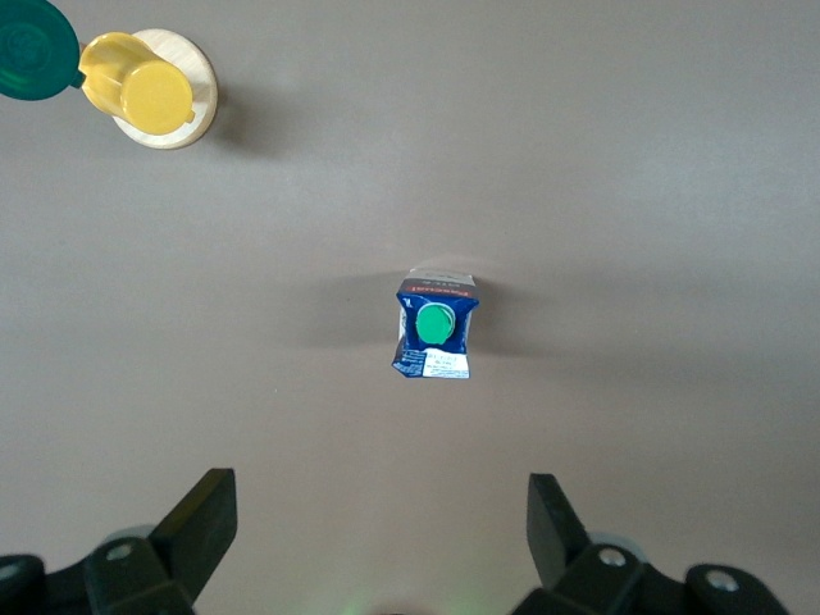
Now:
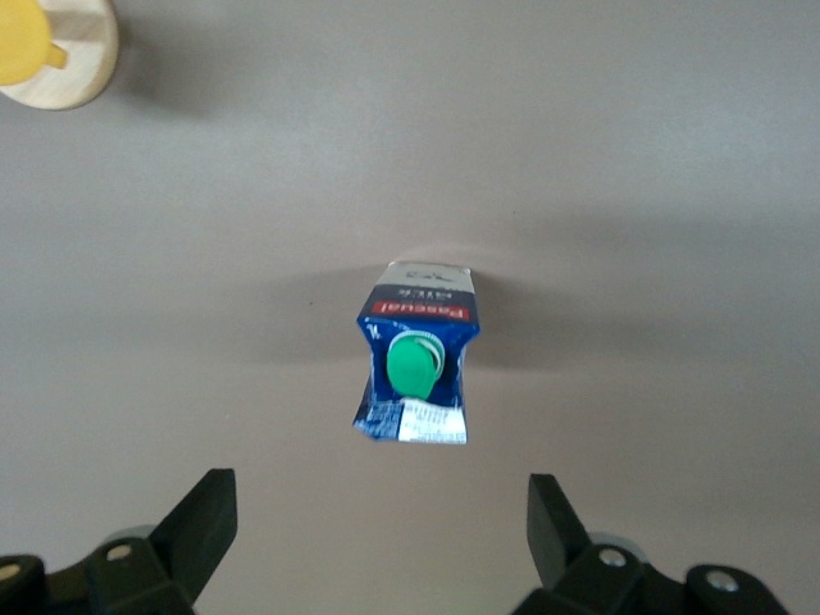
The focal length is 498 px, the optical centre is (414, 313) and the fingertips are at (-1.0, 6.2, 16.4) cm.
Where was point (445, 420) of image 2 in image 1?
[454, 363]
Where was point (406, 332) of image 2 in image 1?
[429, 303]
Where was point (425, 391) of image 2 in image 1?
[441, 340]
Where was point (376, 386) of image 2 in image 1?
[408, 338]
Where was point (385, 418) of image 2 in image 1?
[413, 361]
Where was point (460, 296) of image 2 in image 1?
[465, 286]
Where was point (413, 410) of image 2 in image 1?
[433, 357]
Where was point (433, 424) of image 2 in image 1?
[446, 365]
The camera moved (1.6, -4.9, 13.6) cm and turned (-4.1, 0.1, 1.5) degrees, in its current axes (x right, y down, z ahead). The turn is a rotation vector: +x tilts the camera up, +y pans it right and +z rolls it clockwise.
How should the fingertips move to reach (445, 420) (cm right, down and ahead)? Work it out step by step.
Match in image 1: (454, 363)
Lens distortion: small
Without the rotation = (454, 363) rotated by (4.1, -0.1, -1.5) degrees = (454, 326)
Disparity in y = 326 - 420 = -94 px
Pixels from centre = 326 - 313 = 13 px
Depth = (focal length * move down - pixels from centre * move ahead) / disparity = (498 * (-4.9) - 13 * 13.6) / (-94) = (-2440.2 - 176.8) / (-94) = -2617 / (-94) = 27.8 cm
Right of the camera = (x - centre x) * depth / focal length = (445 - 414) * 27.8 / 498 = 1.7 cm
Down from the camera = (y - centre y) * depth / focal length = (420 - 313) * 27.8 / 498 = 6.0 cm
From the fingertips = (right, down, depth) - fingertips = (1.7, 6.0, 27.8) - (-1.0, 6.2, 16.4) = (2.7, -0.2, 11.4) cm
Would closing now pinch that exact spot? no
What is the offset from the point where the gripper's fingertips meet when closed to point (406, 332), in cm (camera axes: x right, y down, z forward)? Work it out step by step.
Match in image 1: (429, 303)
Lens distortion: small
Without the rotation = (429, 303) rotated by (4.1, -0.1, -1.5) degrees = (427, 267)
Disparity in y = 267 - 332 = -65 px
Pixels from centre = 267 - 313 = -46 px
Depth = (focal length * move down - pixels from centre * move ahead) / disparity = (498 * (-4.9) - (-46) * 13.6) / (-65) = (-2440.2 - (-625.6)) / (-65) = -1814.6 / (-65) = 27.9 cm
Right of the camera = (x - centre x) * depth / focal length = (406 - 414) * 27.9 / 498 = -0.4 cm
Down from the camera = (y - centre y) * depth / focal length = (332 - 313) * 27.9 / 498 = 1.1 cm
From the fingertips = (right, down, depth) - fingertips = (-0.4, 1.1, 27.9) - (-1.0, 6.2, 16.4) = (0.6, -5.1, 11.5) cm
Would closing now pinch that exact spot? no
